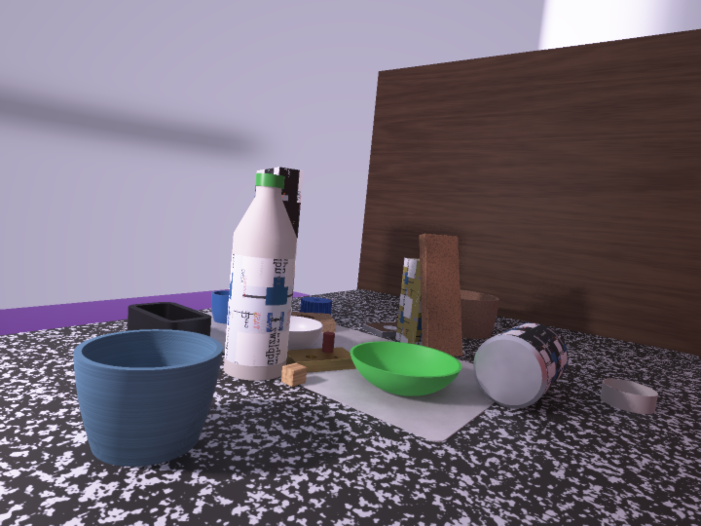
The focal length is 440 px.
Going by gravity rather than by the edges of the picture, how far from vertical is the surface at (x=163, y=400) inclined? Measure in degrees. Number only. 8
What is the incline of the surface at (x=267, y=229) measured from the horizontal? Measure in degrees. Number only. 64
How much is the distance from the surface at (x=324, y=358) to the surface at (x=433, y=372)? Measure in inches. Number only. 4.9
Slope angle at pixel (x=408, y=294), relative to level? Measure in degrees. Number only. 90
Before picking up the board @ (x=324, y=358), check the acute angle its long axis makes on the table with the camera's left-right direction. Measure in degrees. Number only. 28
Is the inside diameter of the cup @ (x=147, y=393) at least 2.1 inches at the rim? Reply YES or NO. YES
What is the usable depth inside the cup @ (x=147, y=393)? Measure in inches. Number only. 2.6
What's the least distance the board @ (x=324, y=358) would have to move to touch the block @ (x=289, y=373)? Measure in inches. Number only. 0.5
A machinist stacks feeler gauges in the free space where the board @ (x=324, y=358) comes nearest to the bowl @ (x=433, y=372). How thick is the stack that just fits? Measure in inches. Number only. 0.5
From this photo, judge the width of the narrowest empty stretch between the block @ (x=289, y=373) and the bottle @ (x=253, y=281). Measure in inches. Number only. 0.5
